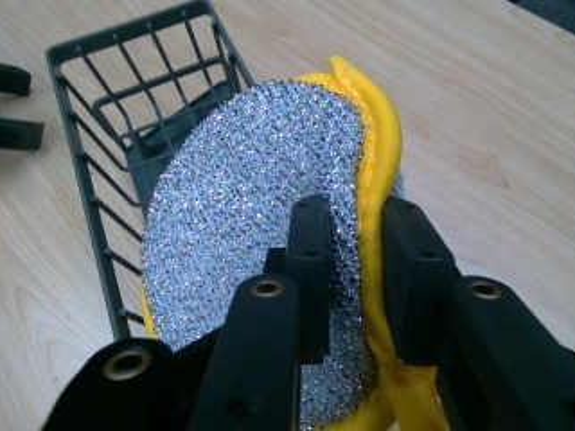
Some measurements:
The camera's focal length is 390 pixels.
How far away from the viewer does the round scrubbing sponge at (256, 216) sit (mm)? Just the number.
109
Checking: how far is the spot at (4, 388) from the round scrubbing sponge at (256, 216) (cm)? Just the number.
22.8
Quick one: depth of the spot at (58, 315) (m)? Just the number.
0.258
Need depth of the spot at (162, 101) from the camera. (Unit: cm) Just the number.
33.0
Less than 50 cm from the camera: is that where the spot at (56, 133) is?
Yes.
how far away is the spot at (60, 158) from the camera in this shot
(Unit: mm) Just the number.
315
